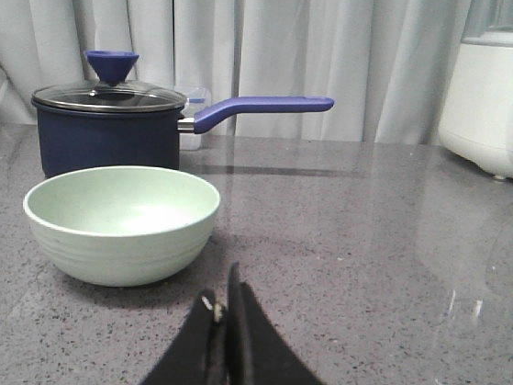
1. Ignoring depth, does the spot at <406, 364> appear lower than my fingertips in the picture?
yes
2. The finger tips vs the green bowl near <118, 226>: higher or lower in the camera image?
lower
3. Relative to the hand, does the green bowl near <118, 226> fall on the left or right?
left
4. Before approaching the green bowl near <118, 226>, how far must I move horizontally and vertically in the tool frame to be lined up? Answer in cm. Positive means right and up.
-8.3, -8.1
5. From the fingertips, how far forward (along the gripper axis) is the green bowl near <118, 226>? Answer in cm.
24.3
